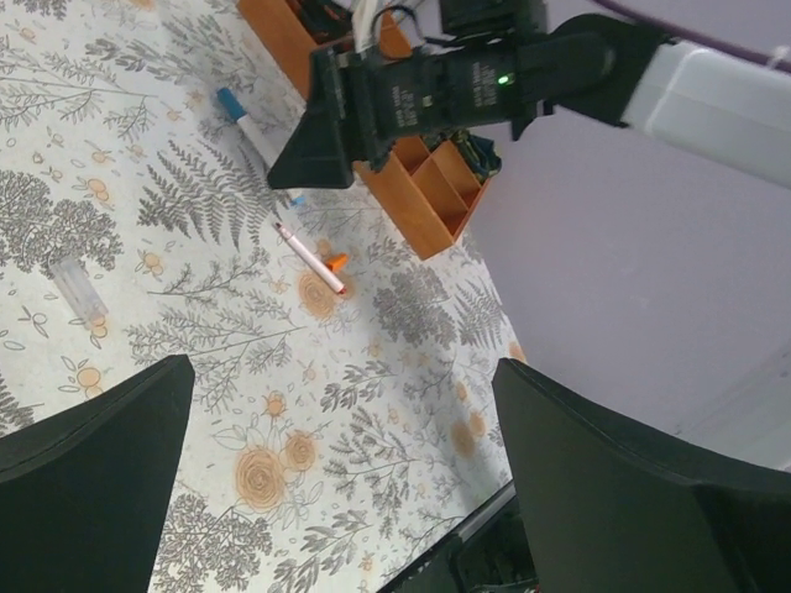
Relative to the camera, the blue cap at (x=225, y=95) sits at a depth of 47.8 cm.
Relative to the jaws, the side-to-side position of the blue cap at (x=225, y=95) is 11.4 cm to the left.
